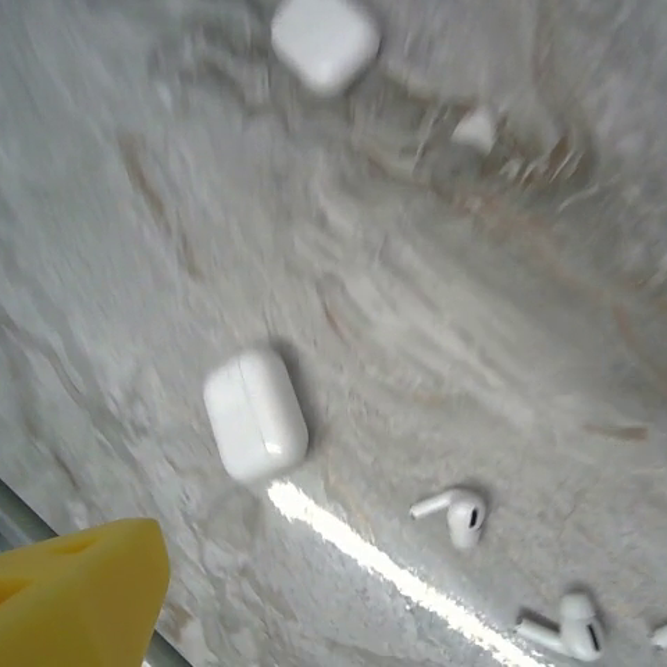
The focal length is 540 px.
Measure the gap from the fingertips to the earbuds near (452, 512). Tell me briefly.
Looks like 13.1 cm.

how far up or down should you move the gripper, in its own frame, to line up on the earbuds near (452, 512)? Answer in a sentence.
It's 8.8 cm down in the gripper's frame.

